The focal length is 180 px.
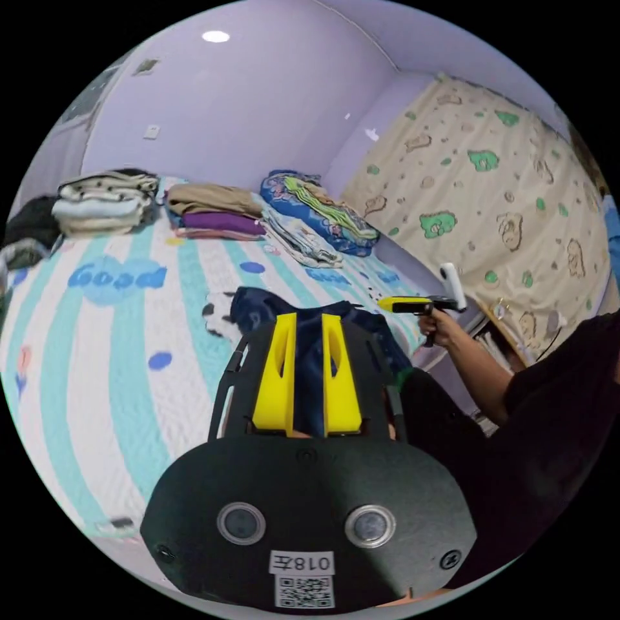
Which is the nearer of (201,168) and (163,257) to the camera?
(163,257)

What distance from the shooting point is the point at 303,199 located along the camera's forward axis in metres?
1.378

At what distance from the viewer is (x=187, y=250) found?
54.0 cm

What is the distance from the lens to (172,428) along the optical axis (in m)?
0.212

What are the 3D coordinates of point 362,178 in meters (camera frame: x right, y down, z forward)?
(0.510, -1.399, 1.505)

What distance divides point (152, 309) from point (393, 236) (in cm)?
166.5

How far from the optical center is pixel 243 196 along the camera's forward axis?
28.50 inches

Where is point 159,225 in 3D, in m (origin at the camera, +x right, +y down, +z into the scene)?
(-0.652, -0.386, 0.554)

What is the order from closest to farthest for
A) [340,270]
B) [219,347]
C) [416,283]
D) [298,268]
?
[219,347] → [298,268] → [340,270] → [416,283]

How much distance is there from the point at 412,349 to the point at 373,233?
1.173 meters

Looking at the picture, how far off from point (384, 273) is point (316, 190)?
109.6 centimetres

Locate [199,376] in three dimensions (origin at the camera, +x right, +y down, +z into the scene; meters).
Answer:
(-0.219, 0.115, 0.302)

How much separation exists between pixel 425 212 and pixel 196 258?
162.7 cm

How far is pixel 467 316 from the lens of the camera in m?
1.133

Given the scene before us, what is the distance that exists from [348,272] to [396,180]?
1.124 metres

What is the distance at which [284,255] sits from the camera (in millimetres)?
846

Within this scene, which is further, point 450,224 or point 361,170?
point 361,170

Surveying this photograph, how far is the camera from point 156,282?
38.9 cm

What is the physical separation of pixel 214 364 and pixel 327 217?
129.1cm

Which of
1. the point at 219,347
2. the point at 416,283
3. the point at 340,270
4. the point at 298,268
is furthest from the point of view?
the point at 416,283

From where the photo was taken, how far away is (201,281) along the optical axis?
476 millimetres

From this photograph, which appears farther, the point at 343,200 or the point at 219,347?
the point at 343,200

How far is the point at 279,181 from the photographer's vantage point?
4.818 ft
